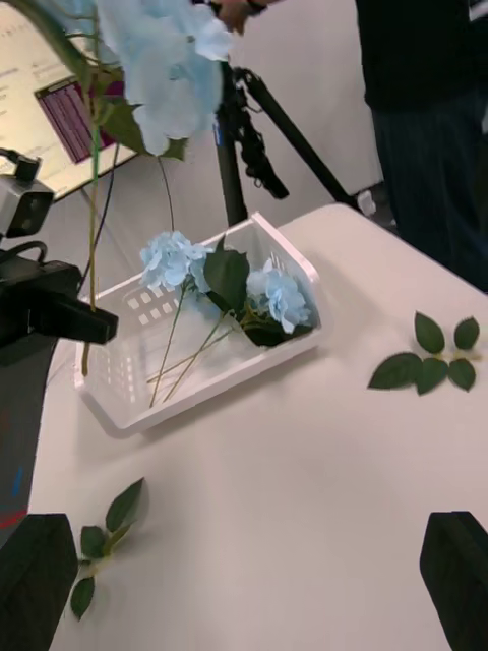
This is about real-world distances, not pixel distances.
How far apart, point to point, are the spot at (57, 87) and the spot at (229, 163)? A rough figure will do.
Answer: Approx. 3 feet
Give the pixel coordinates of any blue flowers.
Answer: (275, 294)
